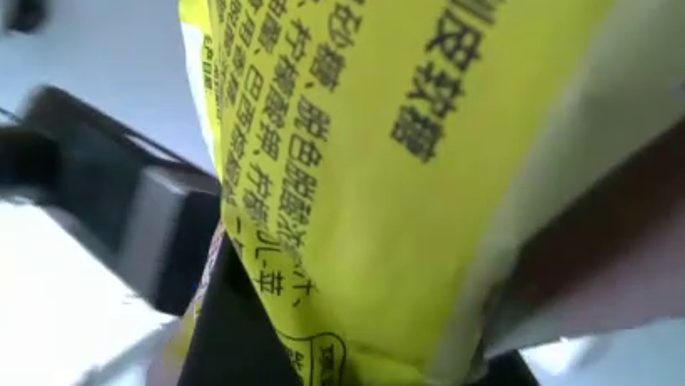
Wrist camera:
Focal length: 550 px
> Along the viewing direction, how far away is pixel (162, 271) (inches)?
~15.1 inches
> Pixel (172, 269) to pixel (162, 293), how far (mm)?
~19 millimeters
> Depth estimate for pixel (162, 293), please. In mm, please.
~386 millimeters
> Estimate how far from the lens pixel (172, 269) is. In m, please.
~0.385 meters
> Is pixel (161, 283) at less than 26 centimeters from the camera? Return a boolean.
False
